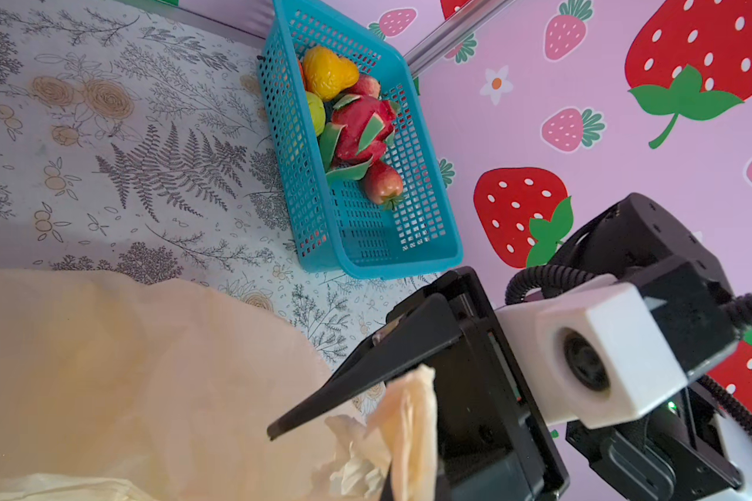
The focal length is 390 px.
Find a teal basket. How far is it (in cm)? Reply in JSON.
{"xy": [376, 243], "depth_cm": 61.5}
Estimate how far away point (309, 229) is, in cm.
46.4
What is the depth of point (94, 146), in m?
0.36
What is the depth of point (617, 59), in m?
0.60
